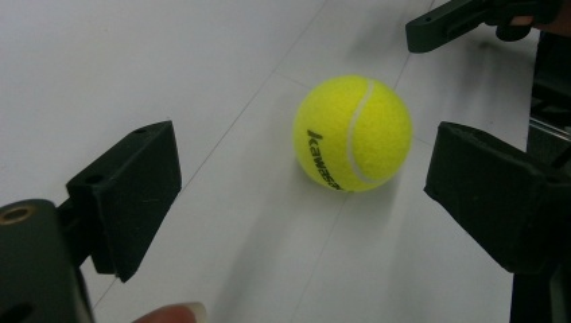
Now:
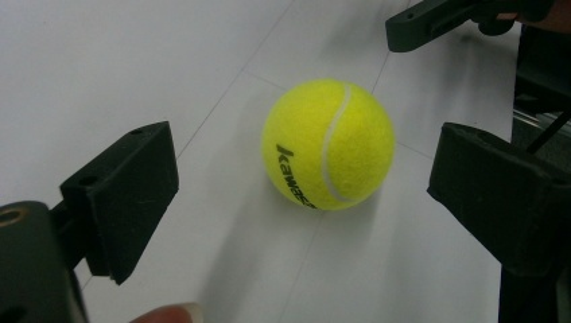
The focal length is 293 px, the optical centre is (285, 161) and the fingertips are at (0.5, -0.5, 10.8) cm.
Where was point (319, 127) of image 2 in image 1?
[345, 114]
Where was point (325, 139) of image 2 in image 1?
[350, 124]
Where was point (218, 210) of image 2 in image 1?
[251, 192]
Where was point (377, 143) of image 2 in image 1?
[396, 129]
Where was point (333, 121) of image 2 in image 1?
[357, 109]
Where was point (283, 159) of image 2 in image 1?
[313, 142]
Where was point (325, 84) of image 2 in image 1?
[350, 78]
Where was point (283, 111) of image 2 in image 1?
[313, 101]
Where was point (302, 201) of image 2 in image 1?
[328, 181]
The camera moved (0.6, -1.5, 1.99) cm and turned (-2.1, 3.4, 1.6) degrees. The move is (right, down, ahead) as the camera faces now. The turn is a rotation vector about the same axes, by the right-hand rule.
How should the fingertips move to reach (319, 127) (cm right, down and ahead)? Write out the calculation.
Same point in image 1: (345, 114)
Lens distortion: small
Without the rotation = (345, 114) rotated by (2.1, -3.4, -1.6) degrees = (326, 102)
Parallax in y = 102 − 127 = -25 px
Pixels from centre = 102 − 161 = -59 px
Depth = (focal length × move down − pixels from centre × move ahead) ÷ parallax = (293 × (-1.5) − (-59) × 1.99) ÷ (-25) = (-439.5 − (-117.41)) ÷ (-25) = -322.09 ÷ (-25) = 12.9 cm
Right of the camera = (x − centre x) × depth ÷ focal length = (319 − 285) × 12.9 ÷ 293 = 1.5 cm
Down from the camera = (y − centre y) × depth ÷ focal length = (127 − 161) × 12.9 ÷ 293 = -1.5 cm
Offset = (right, down, depth) − fingertips = (1.5, -1.5, 12.9) − (0.5, -0.5, 10.8) = (1.0, -1.0, 2.1) cm
Would closing now pinch that exact spot? no
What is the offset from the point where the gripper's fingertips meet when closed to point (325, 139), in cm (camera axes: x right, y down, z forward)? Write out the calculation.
Same point in image 1: (350, 124)
Lens distortion: small
Without the rotation = (350, 124) rotated by (2.1, -3.4, -1.6) degrees = (331, 112)
Parallax in y = 112 − 139 = -27 px
Pixels from centre = 112 − 161 = -49 px
Depth = (focal length × move down − pixels from centre × move ahead) ÷ parallax = (293 × (-1.5) − (-49) × 1.99) ÷ (-27) = (-439.5 − (-97.51)) ÷ (-27) = -341.99 ÷ (-27) = 12.7 cm
Right of the camera = (x − centre x) × depth ÷ focal length = (325 − 285) × 12.7 ÷ 293 = 1.7 cm
Down from the camera = (y − centre y) × depth ÷ focal length = (139 − 161) × 12.7 ÷ 293 = -1.0 cm
Offset = (right, down, depth) − fingertips = (1.7, -1.0, 12.7) − (0.5, -0.5, 10.8) = (1.2, -0.5, 1.9) cm
Would closing now pinch that exact spot? no
